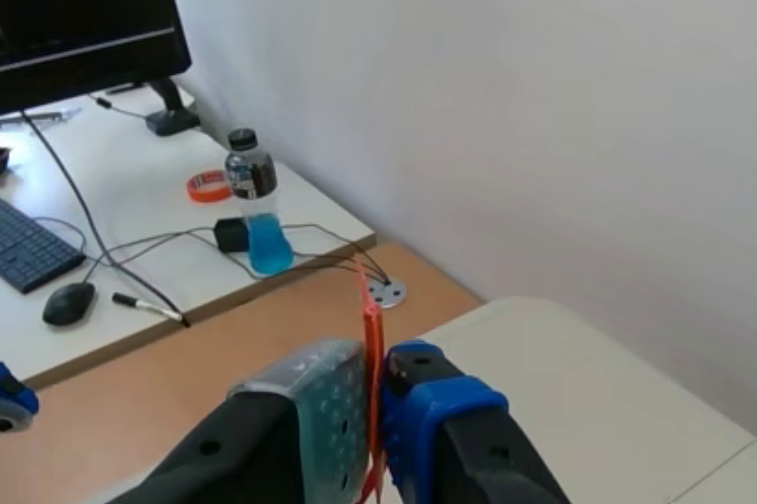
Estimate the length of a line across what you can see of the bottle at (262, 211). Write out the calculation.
True size ≈ 22.4 cm
Edge pixels: (239, 129), (279, 270)
Size in the image = √((279 − 239)² + (270 − 129)²) = 147 px
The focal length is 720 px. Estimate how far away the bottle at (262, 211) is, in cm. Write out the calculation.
Depth = focal length × true size / size in the image = 720 × 22.4 / 147 = 109.7 cm
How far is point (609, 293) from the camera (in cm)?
84.6
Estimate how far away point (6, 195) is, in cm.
138.1
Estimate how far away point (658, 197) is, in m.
0.72
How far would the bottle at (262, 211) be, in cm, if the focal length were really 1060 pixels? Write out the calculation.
Depth = focal length × true size / size in the image = 1060 × 22.4 / 147 = 161.5 cm
